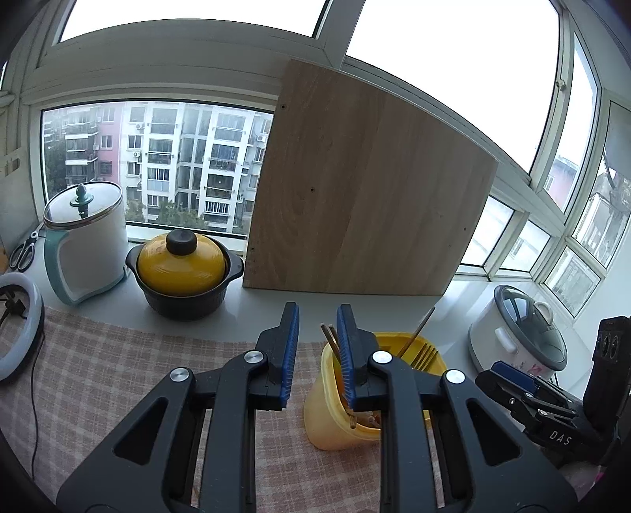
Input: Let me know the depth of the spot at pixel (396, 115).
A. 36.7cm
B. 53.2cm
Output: A
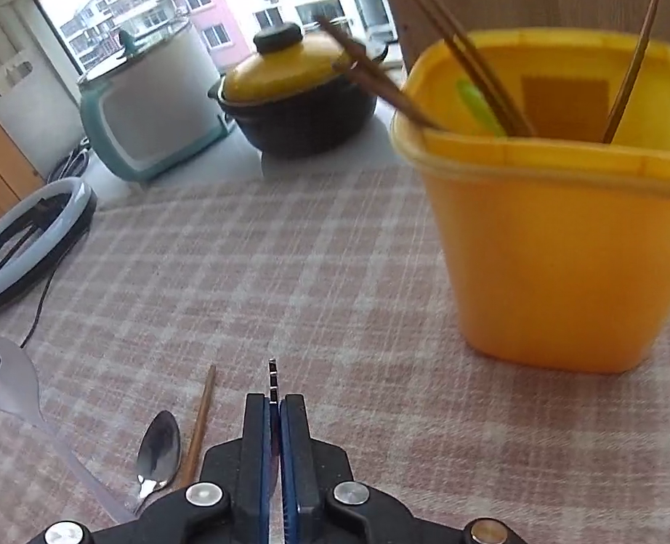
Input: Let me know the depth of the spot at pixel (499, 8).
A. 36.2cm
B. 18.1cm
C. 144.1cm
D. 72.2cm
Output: A
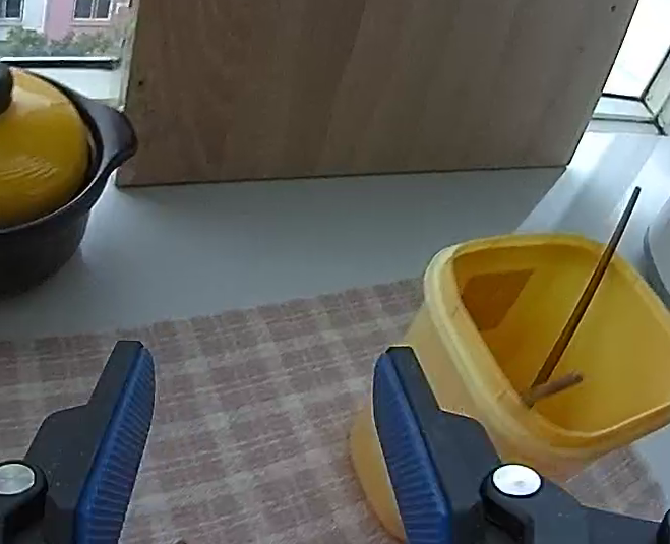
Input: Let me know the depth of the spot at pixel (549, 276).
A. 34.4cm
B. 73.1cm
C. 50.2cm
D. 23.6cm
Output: A
